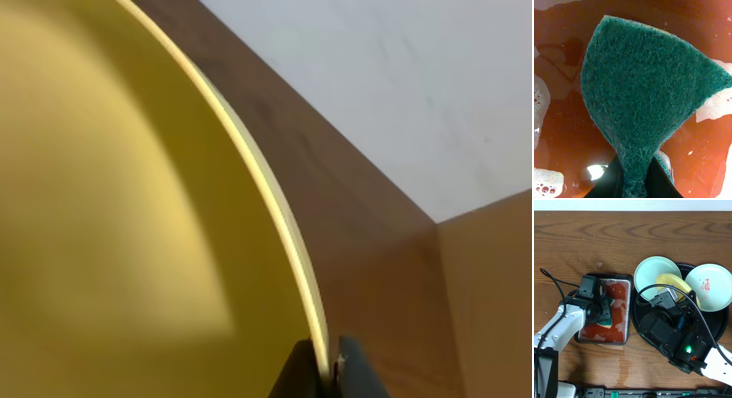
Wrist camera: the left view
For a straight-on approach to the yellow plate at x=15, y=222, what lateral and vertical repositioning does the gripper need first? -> 3.0 inches left / 0.4 inches up
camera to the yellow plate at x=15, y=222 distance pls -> 5.2 inches
